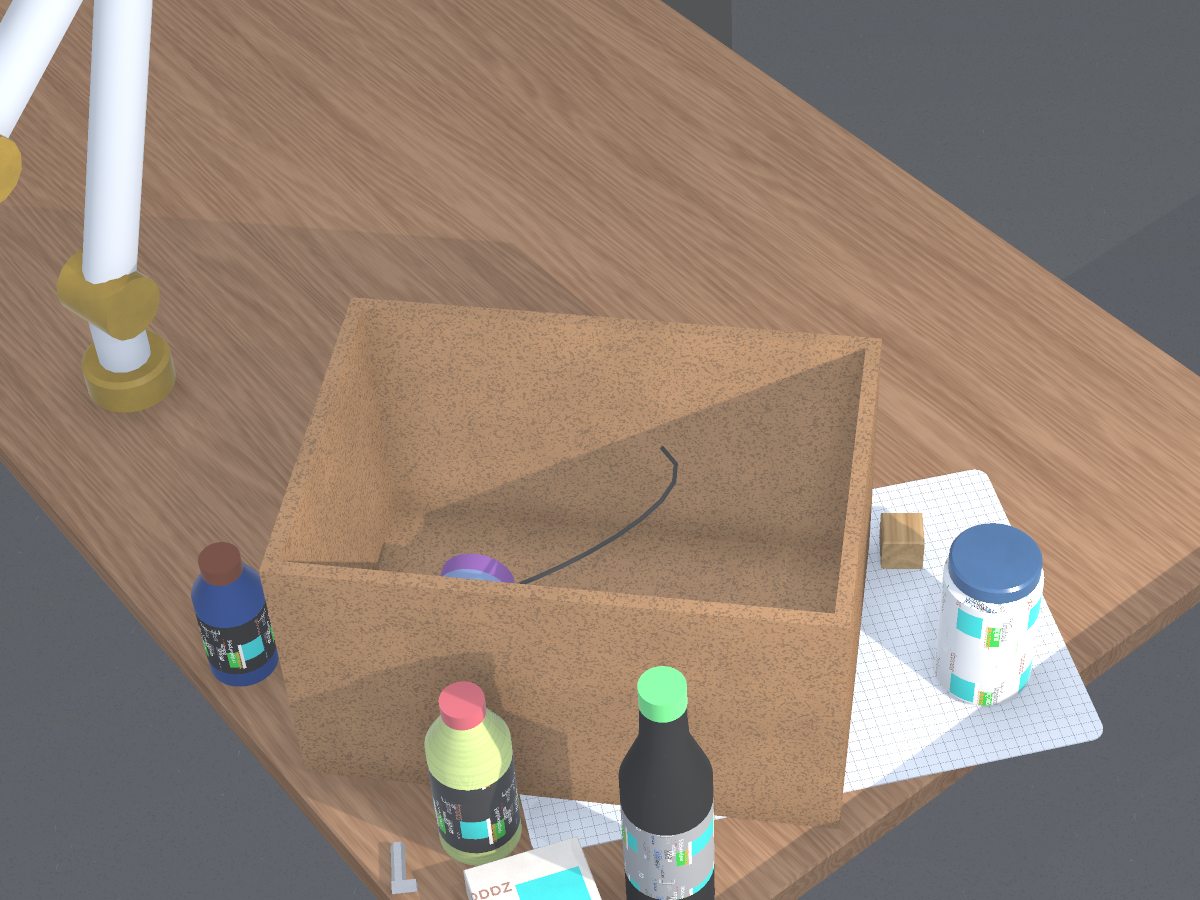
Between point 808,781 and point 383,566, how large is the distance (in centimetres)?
39.7

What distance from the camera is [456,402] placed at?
1.715 m

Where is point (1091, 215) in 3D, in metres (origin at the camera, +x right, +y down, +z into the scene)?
(0.625, -0.298, 2.946)

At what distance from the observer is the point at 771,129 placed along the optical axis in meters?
2.124

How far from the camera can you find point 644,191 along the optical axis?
2072 mm

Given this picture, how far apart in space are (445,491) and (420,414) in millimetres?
85

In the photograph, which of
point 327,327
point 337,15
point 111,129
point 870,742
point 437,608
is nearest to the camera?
point 437,608

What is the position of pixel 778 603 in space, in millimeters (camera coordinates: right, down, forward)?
(134, 115, 1735)

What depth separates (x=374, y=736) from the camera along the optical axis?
160.7 centimetres

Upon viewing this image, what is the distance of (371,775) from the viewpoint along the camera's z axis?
164.2 cm

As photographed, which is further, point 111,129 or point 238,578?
point 111,129

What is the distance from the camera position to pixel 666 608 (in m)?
1.456

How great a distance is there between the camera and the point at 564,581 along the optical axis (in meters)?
1.758

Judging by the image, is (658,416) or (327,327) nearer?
(658,416)

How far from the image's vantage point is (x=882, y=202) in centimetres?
204.8

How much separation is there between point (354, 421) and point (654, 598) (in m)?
0.313

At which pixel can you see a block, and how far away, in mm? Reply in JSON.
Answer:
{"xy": [901, 541], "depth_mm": 1734}

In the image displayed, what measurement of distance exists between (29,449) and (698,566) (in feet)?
1.836
